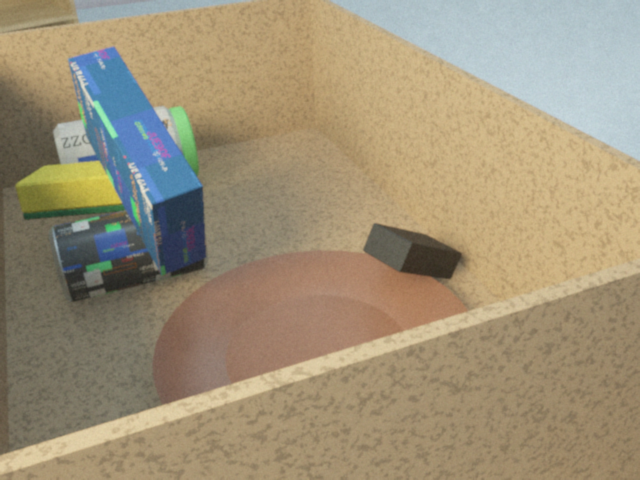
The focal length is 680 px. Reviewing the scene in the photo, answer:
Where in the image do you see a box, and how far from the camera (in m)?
[140,160], 0.479 m

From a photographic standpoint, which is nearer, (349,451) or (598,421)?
(349,451)

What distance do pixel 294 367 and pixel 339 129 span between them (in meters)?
0.576

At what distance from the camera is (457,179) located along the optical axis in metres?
0.579

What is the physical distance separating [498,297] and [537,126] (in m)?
0.160

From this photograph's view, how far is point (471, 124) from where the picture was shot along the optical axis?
0.539 m

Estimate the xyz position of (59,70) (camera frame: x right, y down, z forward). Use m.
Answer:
(-0.281, -0.183, 0.728)

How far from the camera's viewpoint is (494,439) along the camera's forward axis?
12.77 inches

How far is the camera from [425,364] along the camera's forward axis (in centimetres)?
27.8

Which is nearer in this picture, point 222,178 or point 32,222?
point 32,222

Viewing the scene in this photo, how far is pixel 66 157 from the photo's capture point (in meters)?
0.669

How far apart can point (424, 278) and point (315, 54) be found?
0.376 meters

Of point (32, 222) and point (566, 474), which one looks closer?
point (566, 474)

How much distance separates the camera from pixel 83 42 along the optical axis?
28.49 inches

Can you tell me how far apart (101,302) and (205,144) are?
1.024ft

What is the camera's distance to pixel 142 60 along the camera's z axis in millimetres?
756

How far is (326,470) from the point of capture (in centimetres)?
28.7

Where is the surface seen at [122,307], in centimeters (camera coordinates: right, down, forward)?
(-16.7, 5.7, 57.1)
